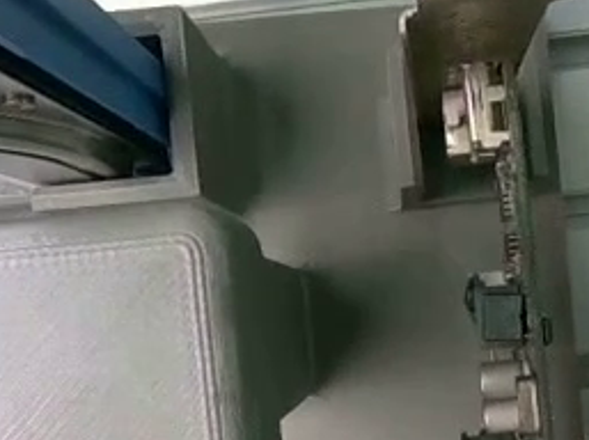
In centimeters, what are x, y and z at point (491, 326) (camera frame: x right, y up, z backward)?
(3.3, -1.8, -14.7)

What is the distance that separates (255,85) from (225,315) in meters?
0.152

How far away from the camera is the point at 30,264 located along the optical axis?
83mm

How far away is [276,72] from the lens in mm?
228

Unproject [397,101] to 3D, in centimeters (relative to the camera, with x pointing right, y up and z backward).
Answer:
(2.1, 2.4, -18.7)

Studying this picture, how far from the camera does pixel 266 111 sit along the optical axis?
22.7 centimetres

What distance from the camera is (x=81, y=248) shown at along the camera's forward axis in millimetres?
82

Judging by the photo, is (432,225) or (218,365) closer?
(218,365)

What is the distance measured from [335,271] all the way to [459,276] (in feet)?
0.099

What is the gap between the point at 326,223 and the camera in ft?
0.732

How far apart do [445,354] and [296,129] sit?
65 mm

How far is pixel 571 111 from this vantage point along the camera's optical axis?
22.1 cm

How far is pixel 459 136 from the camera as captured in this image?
0.158 meters

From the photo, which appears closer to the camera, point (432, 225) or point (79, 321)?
point (79, 321)

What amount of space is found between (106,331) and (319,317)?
143mm

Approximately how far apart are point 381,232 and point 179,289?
144 mm

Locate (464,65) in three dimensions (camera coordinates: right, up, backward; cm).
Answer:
(2.6, 2.4, -13.9)

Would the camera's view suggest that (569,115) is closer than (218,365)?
No

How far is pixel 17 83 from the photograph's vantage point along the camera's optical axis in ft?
0.429

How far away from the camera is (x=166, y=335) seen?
0.081m
